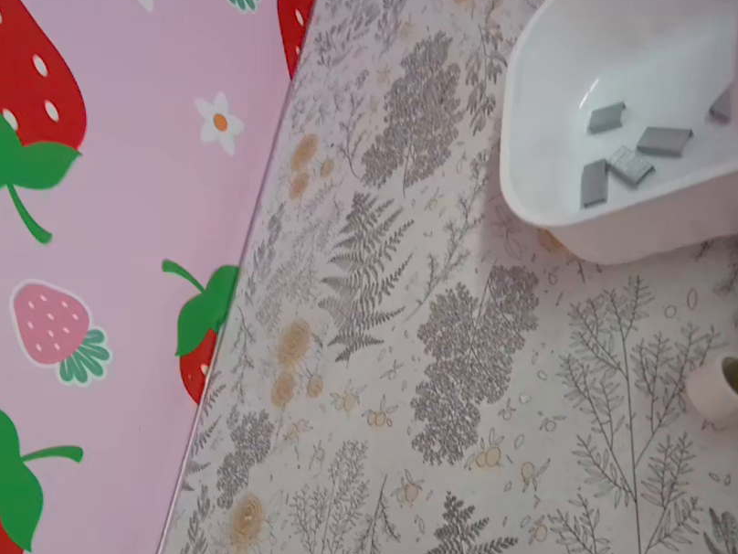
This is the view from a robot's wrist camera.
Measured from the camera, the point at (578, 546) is 0.301 m away.
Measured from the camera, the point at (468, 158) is 0.489 m away.
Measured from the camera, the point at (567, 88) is 0.424 m away.
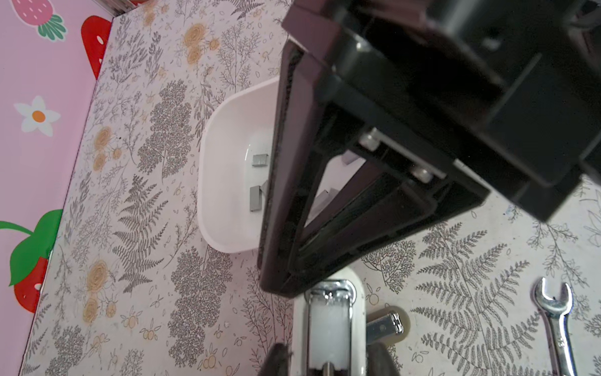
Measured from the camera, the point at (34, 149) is 0.592 m away.
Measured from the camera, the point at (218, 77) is 0.500 m away.
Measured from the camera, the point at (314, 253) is 0.123 m away.
